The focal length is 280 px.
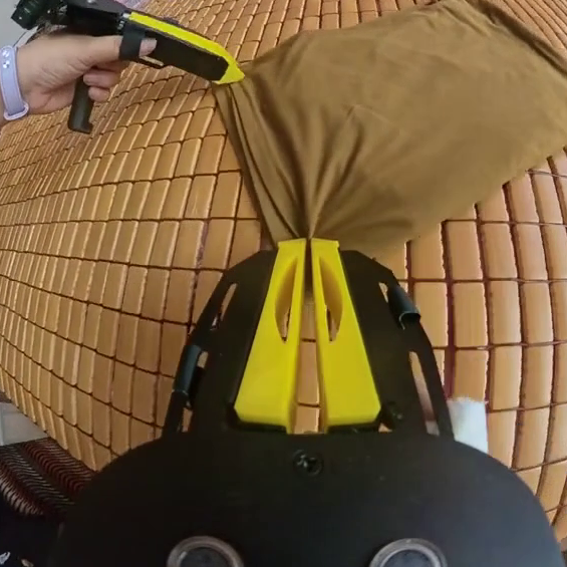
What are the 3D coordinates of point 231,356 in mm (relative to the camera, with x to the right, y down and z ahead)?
(-14, 20, 75)

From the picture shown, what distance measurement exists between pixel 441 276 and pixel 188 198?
0.219 meters

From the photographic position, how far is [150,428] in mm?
214

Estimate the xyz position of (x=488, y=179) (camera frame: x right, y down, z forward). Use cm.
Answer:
(15.5, -7.5, 16.9)

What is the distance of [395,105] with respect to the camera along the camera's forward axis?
0.192 m

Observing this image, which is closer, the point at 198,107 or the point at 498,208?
the point at 498,208

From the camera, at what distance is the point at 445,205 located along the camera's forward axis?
0.176 meters

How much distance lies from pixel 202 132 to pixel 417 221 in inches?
8.73

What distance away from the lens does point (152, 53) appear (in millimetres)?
178

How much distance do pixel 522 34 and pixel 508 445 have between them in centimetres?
41.8

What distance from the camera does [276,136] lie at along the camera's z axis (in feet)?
0.711

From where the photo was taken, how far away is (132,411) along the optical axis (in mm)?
221

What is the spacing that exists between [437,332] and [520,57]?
31.3cm

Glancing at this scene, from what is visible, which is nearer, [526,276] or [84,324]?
[526,276]

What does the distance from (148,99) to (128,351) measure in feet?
1.005

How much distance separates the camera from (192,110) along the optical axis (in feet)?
0.877

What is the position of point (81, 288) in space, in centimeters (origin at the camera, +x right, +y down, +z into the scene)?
(-21.4, 1.2, 26.0)

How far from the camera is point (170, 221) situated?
0.243m

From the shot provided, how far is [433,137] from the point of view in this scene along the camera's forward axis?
0.180m

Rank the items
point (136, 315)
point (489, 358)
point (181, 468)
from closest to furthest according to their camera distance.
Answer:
point (181, 468) < point (489, 358) < point (136, 315)

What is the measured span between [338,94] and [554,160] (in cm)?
20.4

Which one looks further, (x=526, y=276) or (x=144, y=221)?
(x=144, y=221)

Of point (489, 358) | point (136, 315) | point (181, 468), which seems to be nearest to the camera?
point (181, 468)
